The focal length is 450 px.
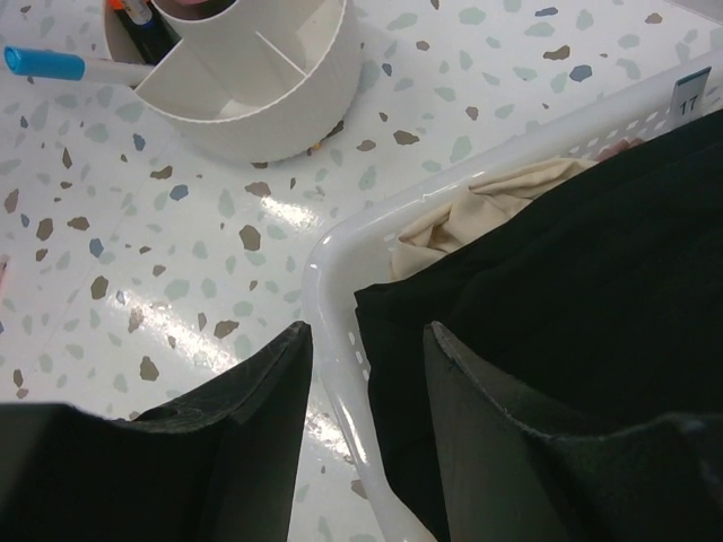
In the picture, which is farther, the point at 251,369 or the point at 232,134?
the point at 232,134

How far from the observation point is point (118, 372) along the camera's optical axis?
0.34 m

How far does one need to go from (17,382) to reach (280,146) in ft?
0.94

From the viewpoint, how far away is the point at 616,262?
17.5 centimetres

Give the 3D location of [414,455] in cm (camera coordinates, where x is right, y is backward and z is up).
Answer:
(1.9, -19.4, -7.8)

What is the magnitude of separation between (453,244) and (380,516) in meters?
0.13

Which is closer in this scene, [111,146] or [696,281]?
[696,281]

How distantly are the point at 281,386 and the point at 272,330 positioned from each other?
235 mm

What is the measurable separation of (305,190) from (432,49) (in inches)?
5.65

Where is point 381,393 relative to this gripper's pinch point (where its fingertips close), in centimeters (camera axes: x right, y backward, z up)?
(0.6, -6.0, -3.7)

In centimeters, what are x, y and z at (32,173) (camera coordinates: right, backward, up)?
(-28.2, -36.6, 8.7)

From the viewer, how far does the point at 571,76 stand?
0.32 m

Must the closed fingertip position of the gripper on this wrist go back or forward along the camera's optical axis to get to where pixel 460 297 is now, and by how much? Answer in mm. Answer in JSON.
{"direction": "forward", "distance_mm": 53}

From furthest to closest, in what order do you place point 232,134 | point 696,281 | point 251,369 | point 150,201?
point 150,201 > point 232,134 > point 696,281 > point 251,369

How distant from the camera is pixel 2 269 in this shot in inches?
14.21

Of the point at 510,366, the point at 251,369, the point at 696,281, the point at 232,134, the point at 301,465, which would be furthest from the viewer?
the point at 301,465

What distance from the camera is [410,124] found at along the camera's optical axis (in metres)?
0.33

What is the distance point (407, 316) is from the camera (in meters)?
0.21

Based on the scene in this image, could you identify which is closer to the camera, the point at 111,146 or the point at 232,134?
the point at 232,134

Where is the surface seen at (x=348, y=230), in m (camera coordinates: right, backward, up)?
(-0.011, -0.222, 0.023)

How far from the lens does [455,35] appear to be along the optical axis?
33.3 cm

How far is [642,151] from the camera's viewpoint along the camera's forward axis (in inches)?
7.53

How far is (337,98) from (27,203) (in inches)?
11.02

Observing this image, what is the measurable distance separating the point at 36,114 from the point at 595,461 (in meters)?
0.47

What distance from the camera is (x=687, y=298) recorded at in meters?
0.16

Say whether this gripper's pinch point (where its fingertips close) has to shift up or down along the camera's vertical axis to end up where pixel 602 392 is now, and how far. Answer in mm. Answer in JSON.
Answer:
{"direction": "down", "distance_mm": 28}

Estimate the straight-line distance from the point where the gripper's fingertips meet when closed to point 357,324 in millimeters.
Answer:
79
